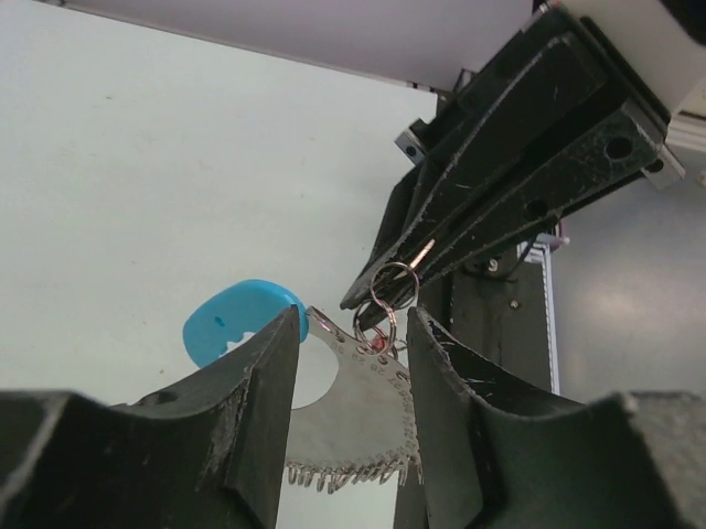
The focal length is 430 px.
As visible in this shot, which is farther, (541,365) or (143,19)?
(143,19)

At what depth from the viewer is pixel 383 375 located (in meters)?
0.19

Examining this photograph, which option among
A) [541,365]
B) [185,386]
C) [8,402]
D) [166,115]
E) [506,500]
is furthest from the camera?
[166,115]

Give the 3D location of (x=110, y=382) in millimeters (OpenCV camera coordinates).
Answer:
(-238, 111, 413)

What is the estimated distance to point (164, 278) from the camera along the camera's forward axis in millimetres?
478

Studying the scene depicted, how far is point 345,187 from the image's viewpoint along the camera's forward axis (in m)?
0.58

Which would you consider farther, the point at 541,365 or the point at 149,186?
the point at 149,186

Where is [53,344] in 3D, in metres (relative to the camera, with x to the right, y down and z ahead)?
(-0.301, 0.076, 0.424)

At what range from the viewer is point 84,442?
39 millimetres

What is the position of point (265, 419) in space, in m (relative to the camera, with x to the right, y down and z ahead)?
(-0.020, 0.034, 0.096)

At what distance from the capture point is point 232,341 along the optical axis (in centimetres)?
22.5

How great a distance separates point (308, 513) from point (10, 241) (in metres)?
0.43

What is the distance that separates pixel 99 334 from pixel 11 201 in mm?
214

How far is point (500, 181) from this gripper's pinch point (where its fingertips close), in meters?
0.07

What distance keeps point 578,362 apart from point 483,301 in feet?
0.41

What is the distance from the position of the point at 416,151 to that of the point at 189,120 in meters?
0.50

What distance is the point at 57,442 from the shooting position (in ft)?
0.12

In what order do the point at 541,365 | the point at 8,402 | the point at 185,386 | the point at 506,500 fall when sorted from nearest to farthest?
the point at 8,402, the point at 506,500, the point at 185,386, the point at 541,365

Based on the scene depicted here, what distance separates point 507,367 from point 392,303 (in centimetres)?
35.5

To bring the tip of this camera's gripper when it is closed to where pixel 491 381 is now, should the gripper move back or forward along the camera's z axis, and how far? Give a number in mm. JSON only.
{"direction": "back", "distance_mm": 65}

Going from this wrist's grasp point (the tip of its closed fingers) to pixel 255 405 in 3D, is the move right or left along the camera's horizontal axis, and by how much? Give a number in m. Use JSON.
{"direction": "left", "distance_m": 0.019}

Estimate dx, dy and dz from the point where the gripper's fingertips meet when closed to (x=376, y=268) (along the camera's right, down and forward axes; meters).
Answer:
(0.010, -0.017, 0.022)

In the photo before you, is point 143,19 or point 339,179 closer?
point 339,179

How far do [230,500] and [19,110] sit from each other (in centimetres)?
70.4

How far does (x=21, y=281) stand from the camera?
1.485 ft

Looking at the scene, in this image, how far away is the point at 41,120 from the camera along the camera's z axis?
568 mm

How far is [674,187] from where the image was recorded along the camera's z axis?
0.68 metres
